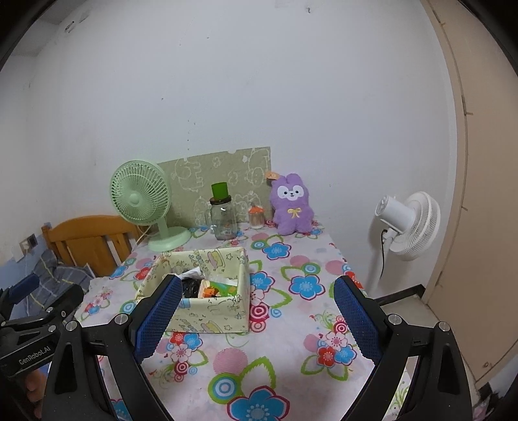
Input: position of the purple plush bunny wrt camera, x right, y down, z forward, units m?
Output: (0.104, -0.084, 0.660)
